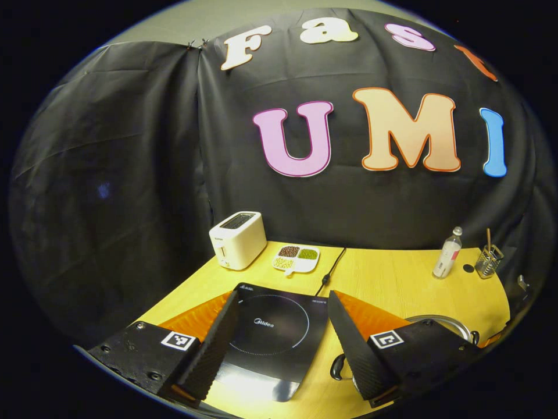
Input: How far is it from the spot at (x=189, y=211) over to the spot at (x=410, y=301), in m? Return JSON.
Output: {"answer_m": 0.873}
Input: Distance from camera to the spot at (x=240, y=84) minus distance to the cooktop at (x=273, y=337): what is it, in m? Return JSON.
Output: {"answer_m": 0.291}
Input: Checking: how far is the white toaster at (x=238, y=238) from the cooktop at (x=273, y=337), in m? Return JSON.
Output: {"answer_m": 0.330}
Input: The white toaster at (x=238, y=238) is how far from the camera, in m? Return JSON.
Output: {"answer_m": 0.532}
